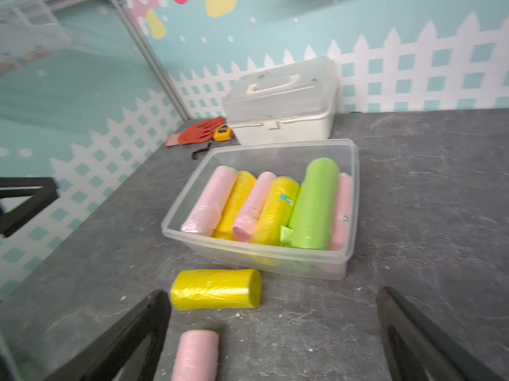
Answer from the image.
Operator: Tell me whether the jaws would still fall short of the yellow roll at 216,294 once pushed 30 cm along their axis.
Robot: no
Operator: How far in the gripper's pointing direction does the pink roll at 194,356 lie beyond the fingertips? [centimeters]
Robot: 8.4 cm.
Operator: What horizontal-and-vertical displacement aligns the gripper with the pink roll at 194,356? [centimeters]
Robot: 9.5 cm left and 20.6 cm down to line up with the pink roll at 194,356.
Operator: What's the lateral misalignment of the yellow roll at 216,294 relative to the jaws? [centimeters]
Robot: Looks like 7.9 cm left.
Operator: After a 6.3 cm push forward along its pointing axis, is the end effector still shy of the storage box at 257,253?
Robot: yes
Operator: Would the gripper have to move left or right to meet the storage box?
Robot: My answer: left.
